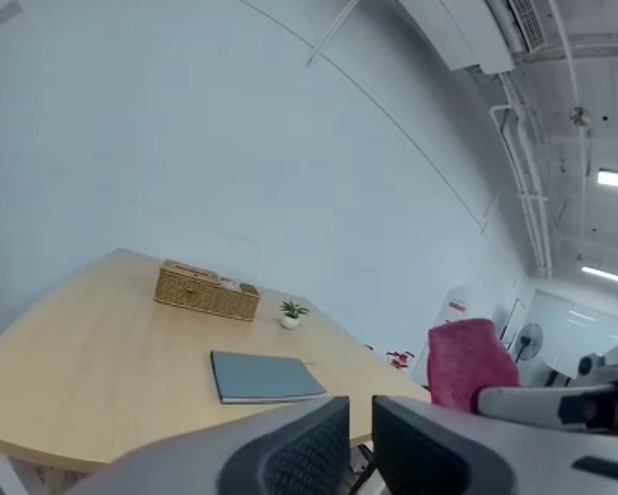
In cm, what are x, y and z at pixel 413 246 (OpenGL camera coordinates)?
(91.2, 2.4, -185.1)

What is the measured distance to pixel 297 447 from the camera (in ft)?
0.203

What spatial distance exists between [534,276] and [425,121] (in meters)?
5.029

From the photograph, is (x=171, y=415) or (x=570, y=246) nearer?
(x=171, y=415)

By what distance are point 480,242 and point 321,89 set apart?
2.579 m

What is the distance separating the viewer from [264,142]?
4.062 feet

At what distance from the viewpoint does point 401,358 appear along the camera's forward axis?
1.718 meters

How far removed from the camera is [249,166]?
1224 mm

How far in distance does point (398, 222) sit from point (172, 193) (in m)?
1.532

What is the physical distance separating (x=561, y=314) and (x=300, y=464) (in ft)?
20.075

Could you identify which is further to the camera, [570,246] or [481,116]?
[570,246]

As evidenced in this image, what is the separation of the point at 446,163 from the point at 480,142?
0.892 m

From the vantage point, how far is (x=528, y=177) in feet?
6.591

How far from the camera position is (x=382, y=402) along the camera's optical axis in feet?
0.271

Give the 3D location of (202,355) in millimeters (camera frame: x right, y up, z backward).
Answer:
(-233, -218, -441)

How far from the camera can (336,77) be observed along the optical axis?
1351mm

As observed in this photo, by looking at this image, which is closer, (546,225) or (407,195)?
(407,195)

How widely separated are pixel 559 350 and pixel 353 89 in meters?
5.778

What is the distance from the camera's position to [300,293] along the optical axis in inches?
56.55

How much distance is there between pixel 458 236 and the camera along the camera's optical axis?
2.181m

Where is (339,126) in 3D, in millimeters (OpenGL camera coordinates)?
(173, 794, -1412)

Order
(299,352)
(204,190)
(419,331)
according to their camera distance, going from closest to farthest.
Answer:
1. (299,352)
2. (204,190)
3. (419,331)

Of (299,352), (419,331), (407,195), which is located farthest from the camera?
(419,331)
